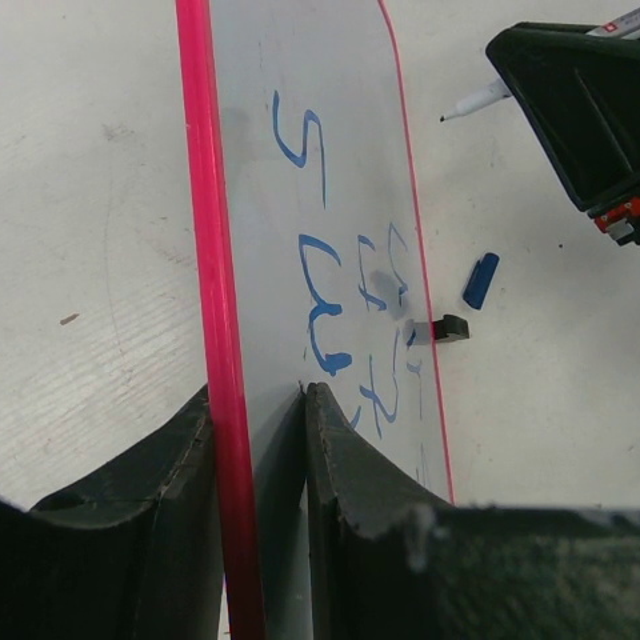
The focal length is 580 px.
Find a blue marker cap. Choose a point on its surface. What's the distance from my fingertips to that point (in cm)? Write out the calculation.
Where the fingertips would meet: pixel (267, 393), depth ≈ 14.9 cm
Blue marker cap: pixel (480, 279), depth ≈ 41.4 cm
Forward = object depth - fingertip depth = 41.4 - 14.9 = 26.5 cm
Right of the fingertips ≈ 14.4 cm
Down from the fingertips ≈ -5.1 cm
Straight-line distance = √(forward² + right² + down²) = √(26.5² + 14.4² + (-5.1)²) = 30.6 cm
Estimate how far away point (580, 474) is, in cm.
41.5
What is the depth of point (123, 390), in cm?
37.1
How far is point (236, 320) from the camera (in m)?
0.114
